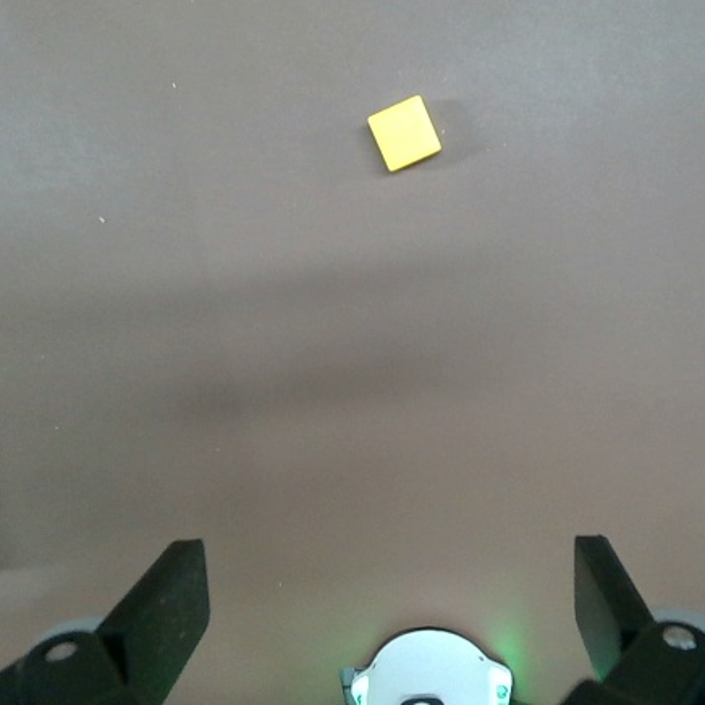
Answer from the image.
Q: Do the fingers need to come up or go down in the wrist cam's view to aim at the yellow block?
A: up
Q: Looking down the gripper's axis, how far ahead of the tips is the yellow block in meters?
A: 0.408 meters
